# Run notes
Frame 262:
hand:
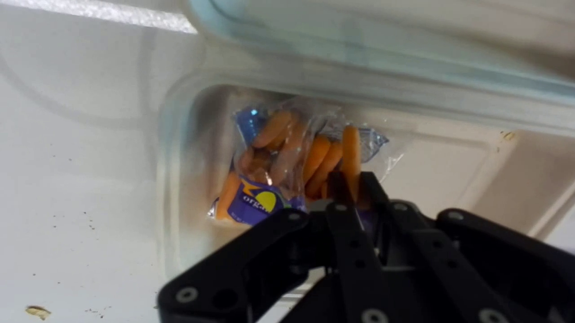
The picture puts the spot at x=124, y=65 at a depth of 7 inches.
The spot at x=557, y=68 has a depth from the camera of 7 inches.
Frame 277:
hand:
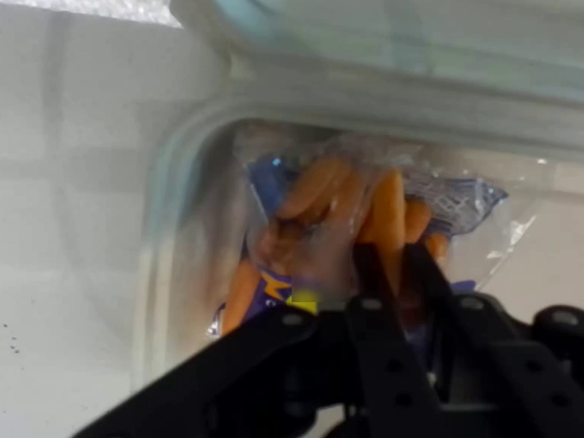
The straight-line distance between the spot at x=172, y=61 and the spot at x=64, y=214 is 3 inches.
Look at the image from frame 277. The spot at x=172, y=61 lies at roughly 7 inches from the camera.
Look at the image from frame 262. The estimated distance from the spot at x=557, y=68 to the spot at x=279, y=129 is 6 inches.
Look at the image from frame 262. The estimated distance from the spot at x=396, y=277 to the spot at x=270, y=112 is 4 inches.
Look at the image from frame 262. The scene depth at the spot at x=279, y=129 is 7 inches.
